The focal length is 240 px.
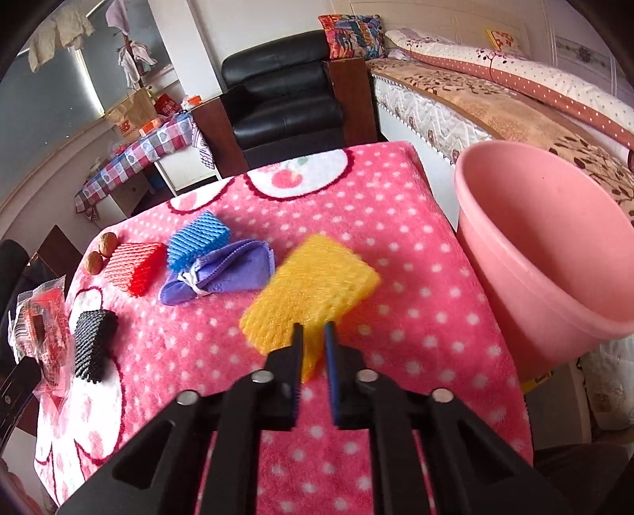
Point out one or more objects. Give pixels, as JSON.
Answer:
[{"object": "yellow foam net", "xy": [312, 283]}]

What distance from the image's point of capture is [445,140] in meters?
0.526

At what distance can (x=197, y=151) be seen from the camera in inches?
46.41

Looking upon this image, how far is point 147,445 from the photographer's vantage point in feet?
0.140

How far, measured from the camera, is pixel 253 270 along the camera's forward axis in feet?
0.549

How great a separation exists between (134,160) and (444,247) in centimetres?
169.4

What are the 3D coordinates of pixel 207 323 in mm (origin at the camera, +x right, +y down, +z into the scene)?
(-80, 40, 165)

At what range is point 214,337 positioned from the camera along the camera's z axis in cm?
15.7

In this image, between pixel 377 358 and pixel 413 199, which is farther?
pixel 413 199

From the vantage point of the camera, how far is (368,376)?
0.262 ft

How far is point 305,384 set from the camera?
12.4 centimetres

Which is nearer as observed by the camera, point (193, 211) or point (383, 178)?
point (383, 178)

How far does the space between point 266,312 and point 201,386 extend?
7.0cm

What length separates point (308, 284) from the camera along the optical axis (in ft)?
0.463

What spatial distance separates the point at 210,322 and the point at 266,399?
11.1 cm

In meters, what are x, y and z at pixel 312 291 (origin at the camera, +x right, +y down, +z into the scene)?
(-0.001, 0.013, 0.138)

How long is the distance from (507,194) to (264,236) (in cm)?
25.2

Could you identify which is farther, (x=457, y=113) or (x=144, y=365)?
(x=457, y=113)
